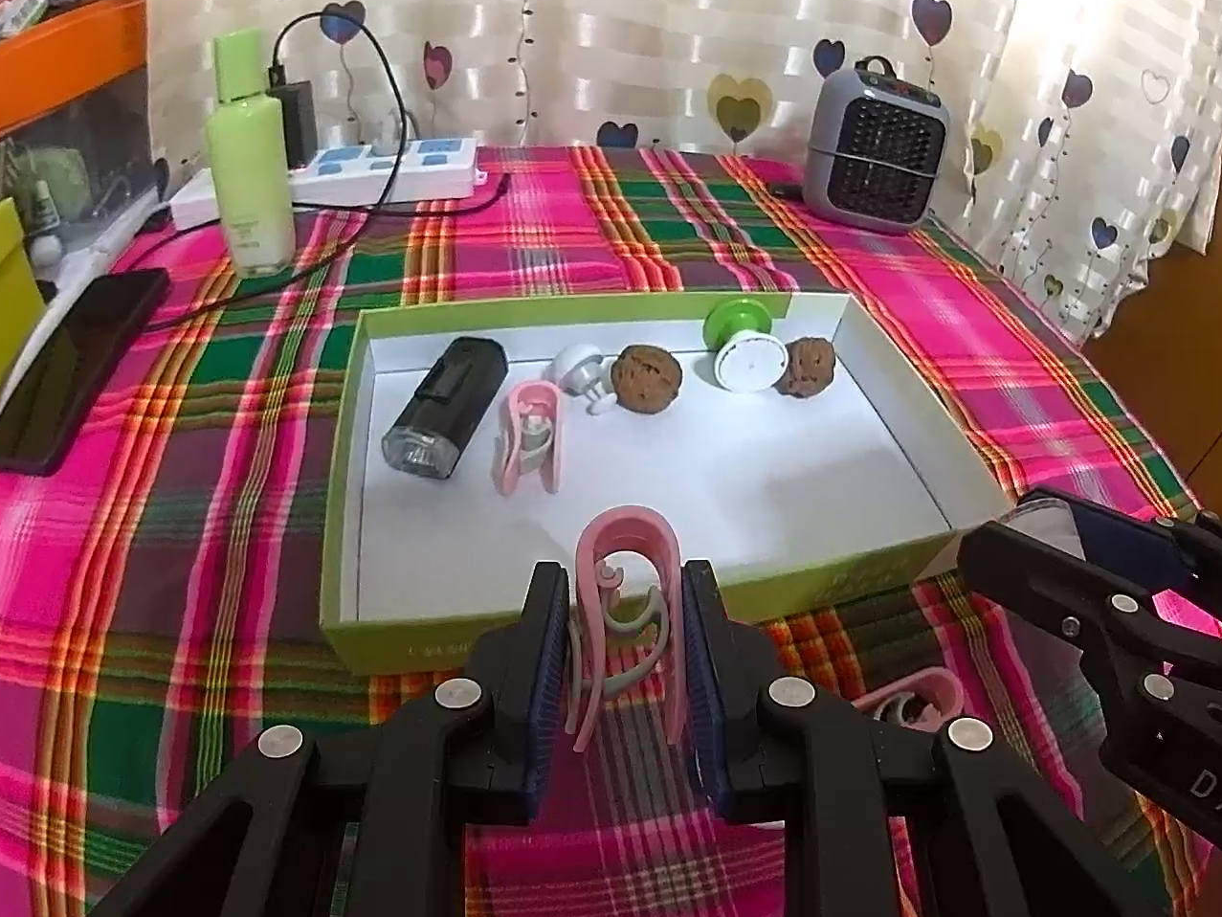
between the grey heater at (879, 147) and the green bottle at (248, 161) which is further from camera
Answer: The grey heater, by depth.
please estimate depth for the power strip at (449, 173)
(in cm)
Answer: The depth is 38.4 cm.
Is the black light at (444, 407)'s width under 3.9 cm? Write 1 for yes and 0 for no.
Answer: 1
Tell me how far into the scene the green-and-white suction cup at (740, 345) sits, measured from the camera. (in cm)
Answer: The camera is 25.0 cm from the green-and-white suction cup at (740, 345).
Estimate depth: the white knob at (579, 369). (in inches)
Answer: That's 9.5 in.
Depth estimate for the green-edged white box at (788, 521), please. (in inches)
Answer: The green-edged white box at (788, 521) sits about 8.7 in away.
